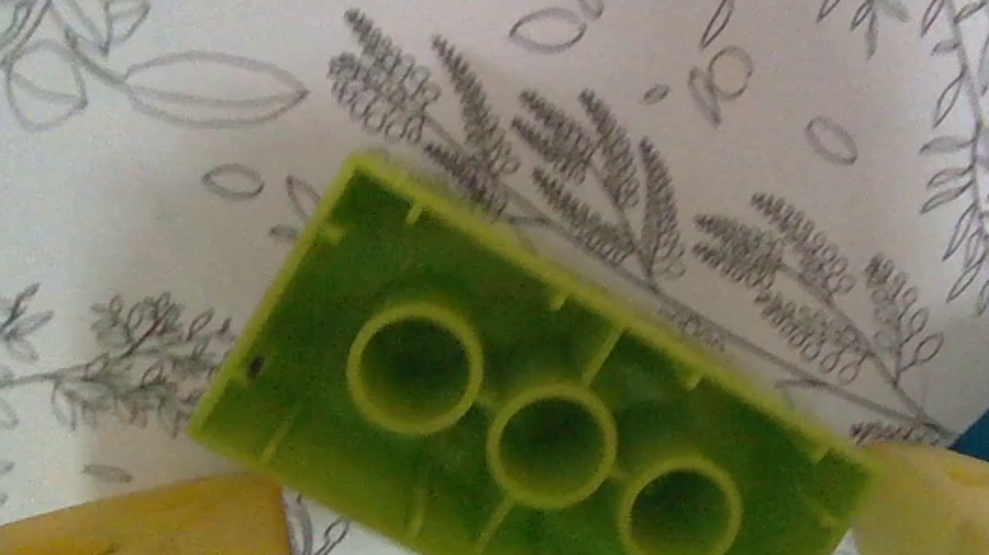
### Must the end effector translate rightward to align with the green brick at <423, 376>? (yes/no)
No.

